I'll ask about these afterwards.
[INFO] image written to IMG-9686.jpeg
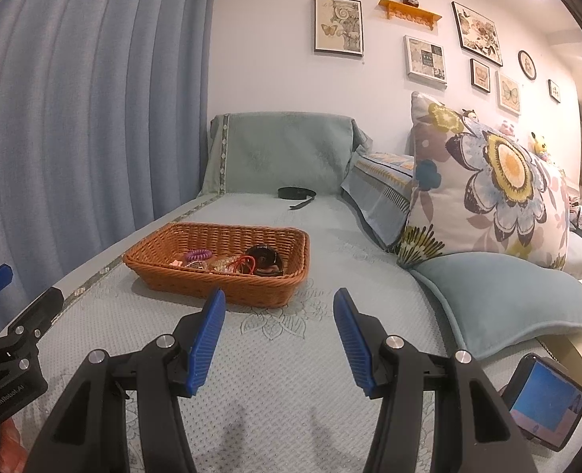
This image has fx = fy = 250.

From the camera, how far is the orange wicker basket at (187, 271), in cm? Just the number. 30.2
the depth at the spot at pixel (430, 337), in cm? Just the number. 29.1
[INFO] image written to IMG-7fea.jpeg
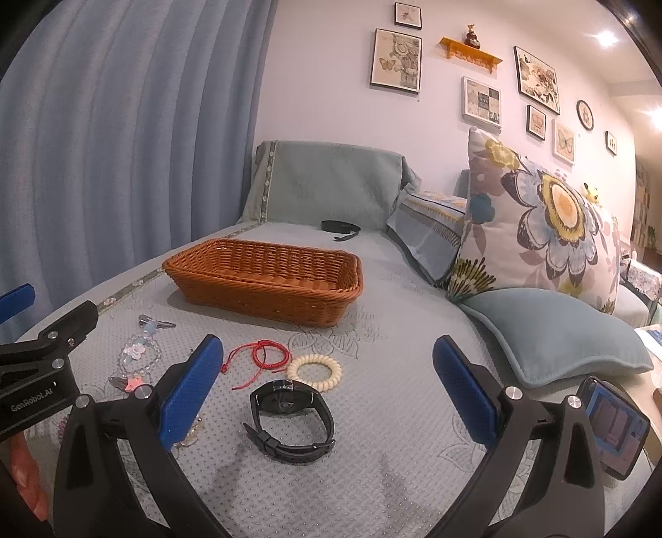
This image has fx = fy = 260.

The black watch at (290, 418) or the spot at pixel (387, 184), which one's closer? black watch at (290, 418)
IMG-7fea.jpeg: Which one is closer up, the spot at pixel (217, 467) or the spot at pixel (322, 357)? spot at pixel (217, 467)
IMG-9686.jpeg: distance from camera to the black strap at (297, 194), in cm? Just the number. 114.4
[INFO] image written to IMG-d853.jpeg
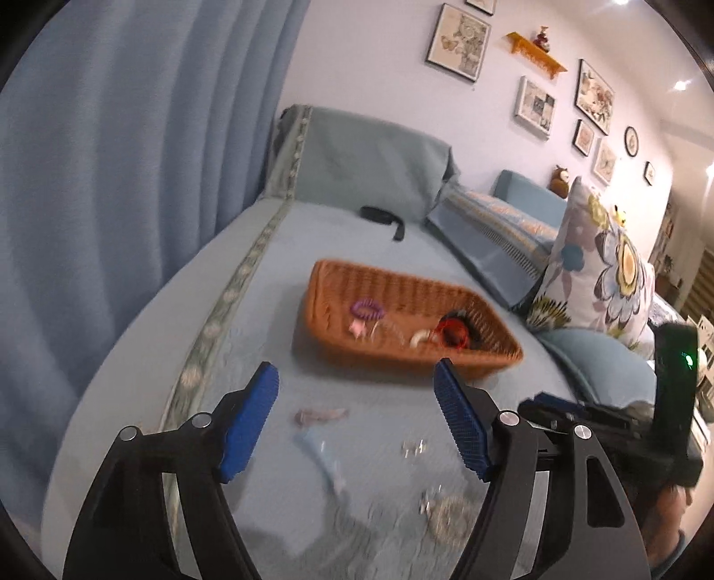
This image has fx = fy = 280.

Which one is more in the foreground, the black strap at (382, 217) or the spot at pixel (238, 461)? spot at pixel (238, 461)
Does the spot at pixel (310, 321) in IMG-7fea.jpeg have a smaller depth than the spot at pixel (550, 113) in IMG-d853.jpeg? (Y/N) Y
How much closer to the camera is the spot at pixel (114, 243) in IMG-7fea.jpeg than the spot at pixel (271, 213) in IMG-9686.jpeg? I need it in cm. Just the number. 33.9
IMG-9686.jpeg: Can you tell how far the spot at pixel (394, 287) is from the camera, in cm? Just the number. 41.5
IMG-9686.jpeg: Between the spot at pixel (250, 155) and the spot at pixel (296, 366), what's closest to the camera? spot at pixel (296, 366)
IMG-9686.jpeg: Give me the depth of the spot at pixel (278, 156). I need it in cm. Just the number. 122.5
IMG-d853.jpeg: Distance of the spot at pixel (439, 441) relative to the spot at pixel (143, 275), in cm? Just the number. 53.3
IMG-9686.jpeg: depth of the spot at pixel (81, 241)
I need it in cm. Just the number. 49.7
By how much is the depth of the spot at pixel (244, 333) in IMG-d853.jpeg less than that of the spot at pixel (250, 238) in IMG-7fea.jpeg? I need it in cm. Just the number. 49.2
